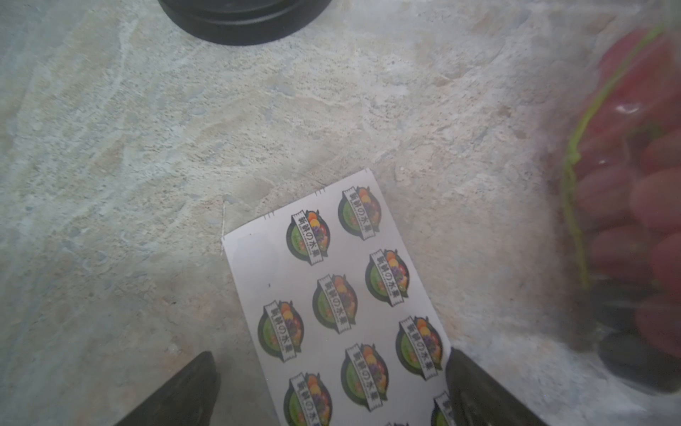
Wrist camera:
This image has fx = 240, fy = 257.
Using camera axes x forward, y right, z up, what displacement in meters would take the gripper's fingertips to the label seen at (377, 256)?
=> 0.008, 0.020, 0.037
